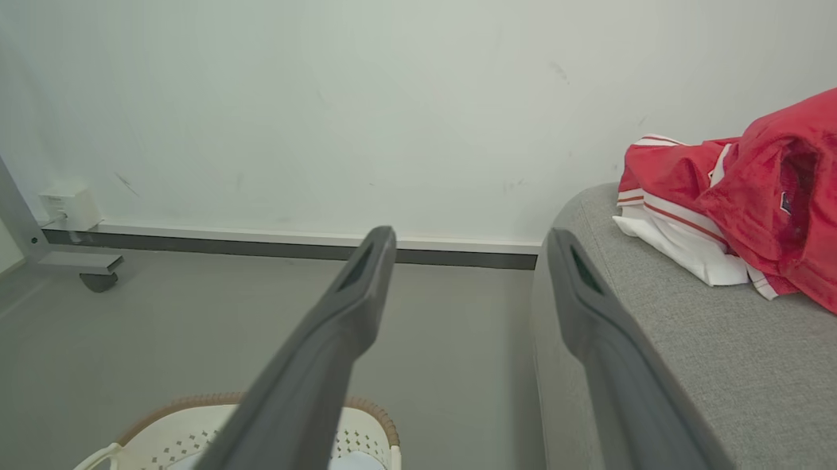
Prompt: At what distance from the camera does the basket appear?
A: 0.416 meters
B: 0.272 meters
Response: A

Prompt: Before I do anything, I need to know how wide the wall socket box is.
A: 0.068 meters
B: 0.098 meters
Response: B

Prompt: Straight-line distance, the red clothing at x=818, y=204 to the basket at x=164, y=440?
A: 0.657 meters
B: 1.175 meters
C: 2.101 meters
Response: A

Prompt: If you measured from the camera, would the red clothing or the metal frame leg be closer?
A: the metal frame leg
B: the red clothing
Response: B

